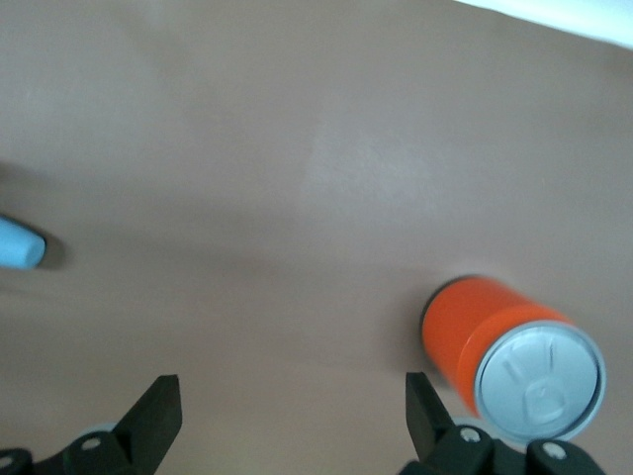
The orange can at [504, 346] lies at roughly 46.0 centimeters from the camera.
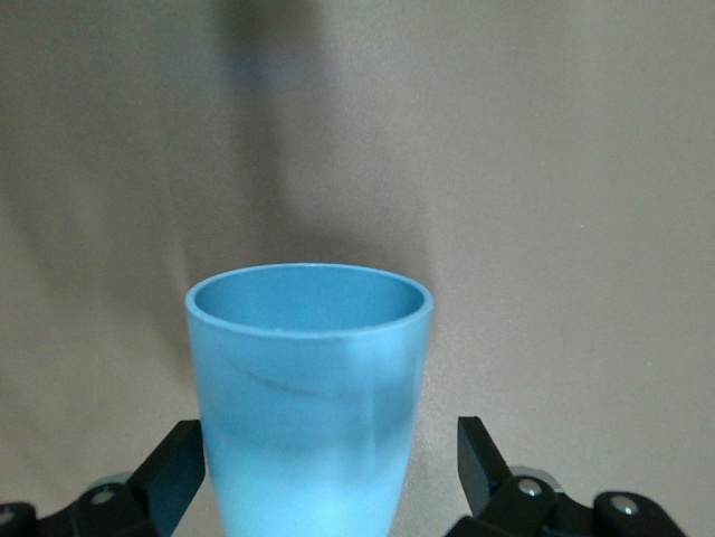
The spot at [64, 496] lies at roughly 16.9 centimeters from the camera.
